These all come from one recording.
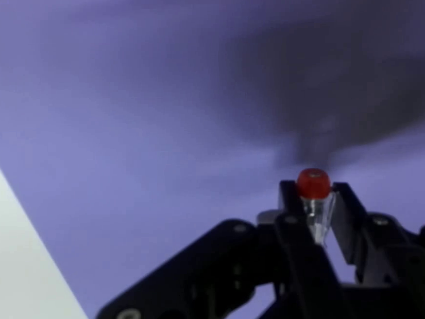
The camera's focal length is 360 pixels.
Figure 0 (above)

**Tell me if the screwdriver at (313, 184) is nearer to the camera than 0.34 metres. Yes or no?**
yes

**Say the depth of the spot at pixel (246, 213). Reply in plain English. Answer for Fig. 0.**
Its depth is about 0.215 metres.

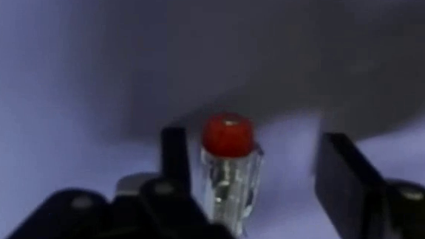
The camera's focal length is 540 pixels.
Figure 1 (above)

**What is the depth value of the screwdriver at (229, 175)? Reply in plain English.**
The camera is 0.172 metres from the screwdriver at (229, 175).

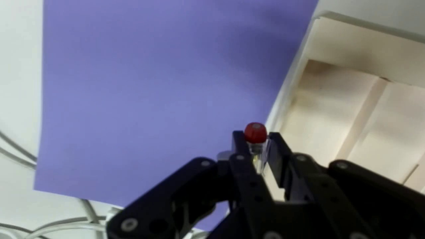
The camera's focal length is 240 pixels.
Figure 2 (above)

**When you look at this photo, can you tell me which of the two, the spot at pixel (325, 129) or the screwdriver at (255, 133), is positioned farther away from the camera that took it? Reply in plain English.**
The spot at pixel (325, 129), I'd say.

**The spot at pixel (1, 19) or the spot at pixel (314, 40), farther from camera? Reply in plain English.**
I'd go with the spot at pixel (1, 19).

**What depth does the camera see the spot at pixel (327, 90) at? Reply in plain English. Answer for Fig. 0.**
Approximately 0.182 metres.

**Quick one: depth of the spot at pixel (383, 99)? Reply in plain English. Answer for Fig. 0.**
It's roughly 0.182 metres from the lens.

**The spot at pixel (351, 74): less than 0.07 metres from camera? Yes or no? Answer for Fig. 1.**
no

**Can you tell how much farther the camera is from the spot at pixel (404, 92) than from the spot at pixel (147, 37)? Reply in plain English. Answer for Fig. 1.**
Roughly 0.024 metres farther from the camera.

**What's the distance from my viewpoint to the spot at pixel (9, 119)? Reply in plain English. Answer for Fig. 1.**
I'd say 0.159 metres.

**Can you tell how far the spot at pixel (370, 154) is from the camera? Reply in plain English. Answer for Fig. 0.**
The spot at pixel (370, 154) sits about 0.195 metres away.

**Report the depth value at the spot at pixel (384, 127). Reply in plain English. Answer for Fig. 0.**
0.188 metres, roughly.

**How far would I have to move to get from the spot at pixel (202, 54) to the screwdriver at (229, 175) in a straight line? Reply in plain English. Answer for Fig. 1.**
That's roughly 0.039 metres.

